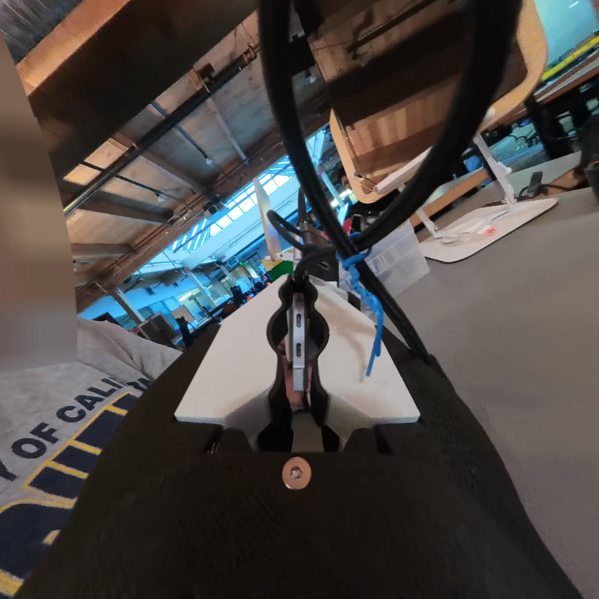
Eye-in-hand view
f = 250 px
Q1. ok so the point at <313, 430> and the point at <330, 30>, which one is further away from the camera in this shot
Tell me briefly.
A1. My answer is the point at <330, 30>.

Q2. Find the difference in distance from the camera, the point at <245, 22> versus the point at <14, 407>. Roughly is fine. Tell me briefly.
A2. Approximately 257cm.

Q3. Tell me the distance from the camera to the point at <32, 511>. Roughly is fine. Tell me briefly.
A3. Looks like 16cm.

Q4. Tell me the distance from the camera to the point at <553, 141>. Roughly is fine. Tell me briefly.
A4. It's roughly 162cm from the lens.

Q5. How far apart, point to point, are the point at <553, 141> and the point at <313, 430>? Roughly is fine. Tell me briefly.
A5. The distance is about 241cm.

Q6. Distance of the point at <397, 4> from the lens? Roughly is fine. Tell me briefly.
A6. About 40cm from the camera.

Q7. What is the true 3D distance from the point at <245, 22> to the point at <14, 407>? Roughly is fine. Tell me briefly.
A7. Looks like 407cm.

